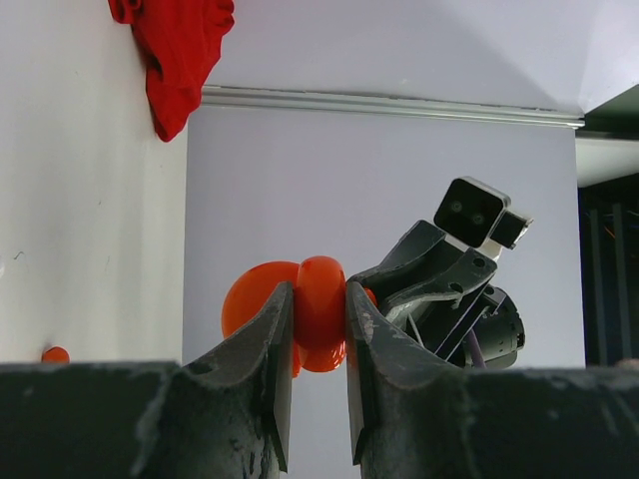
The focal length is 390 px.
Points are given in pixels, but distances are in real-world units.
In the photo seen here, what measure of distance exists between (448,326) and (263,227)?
0.62 metres

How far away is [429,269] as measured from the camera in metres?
0.24

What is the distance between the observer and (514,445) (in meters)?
0.03

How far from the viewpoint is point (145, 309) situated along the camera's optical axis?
1.591 feet

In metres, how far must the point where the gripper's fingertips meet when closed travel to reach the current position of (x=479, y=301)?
0.15

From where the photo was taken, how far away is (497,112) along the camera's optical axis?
90.4 cm

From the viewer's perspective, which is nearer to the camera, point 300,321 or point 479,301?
point 300,321

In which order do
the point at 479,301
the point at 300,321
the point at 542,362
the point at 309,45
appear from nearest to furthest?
1. the point at 300,321
2. the point at 479,301
3. the point at 309,45
4. the point at 542,362

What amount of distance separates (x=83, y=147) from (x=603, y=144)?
1.46 metres

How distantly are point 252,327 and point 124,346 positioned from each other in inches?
14.96

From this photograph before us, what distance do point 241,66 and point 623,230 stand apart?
80.87 inches

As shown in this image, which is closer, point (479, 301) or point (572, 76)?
point (479, 301)

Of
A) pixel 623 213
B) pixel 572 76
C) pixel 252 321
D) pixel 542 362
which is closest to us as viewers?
pixel 252 321

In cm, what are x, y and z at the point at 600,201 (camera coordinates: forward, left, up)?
(206.8, -147.5, 20.2)

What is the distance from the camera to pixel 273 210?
821 mm

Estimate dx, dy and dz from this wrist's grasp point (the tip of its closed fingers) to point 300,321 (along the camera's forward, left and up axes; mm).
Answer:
(-11, 7, -10)

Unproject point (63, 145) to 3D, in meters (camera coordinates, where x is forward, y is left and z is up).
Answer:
(0.282, 0.192, 0.069)

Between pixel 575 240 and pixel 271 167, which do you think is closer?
pixel 271 167

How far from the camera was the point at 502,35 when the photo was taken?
668 mm

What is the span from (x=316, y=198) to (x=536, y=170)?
21.38 inches

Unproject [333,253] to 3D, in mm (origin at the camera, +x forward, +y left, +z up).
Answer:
(833, -17, -33)

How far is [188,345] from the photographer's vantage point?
769mm

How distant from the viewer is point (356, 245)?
2.767 feet

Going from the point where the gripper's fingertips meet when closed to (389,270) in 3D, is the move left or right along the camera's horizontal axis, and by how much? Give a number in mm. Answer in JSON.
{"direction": "right", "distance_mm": 37}

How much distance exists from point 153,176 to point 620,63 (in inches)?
34.70

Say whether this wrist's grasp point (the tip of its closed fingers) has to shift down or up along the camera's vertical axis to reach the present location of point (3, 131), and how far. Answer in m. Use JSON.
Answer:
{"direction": "up", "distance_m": 0.080}

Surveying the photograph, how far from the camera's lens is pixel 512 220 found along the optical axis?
0.27 metres
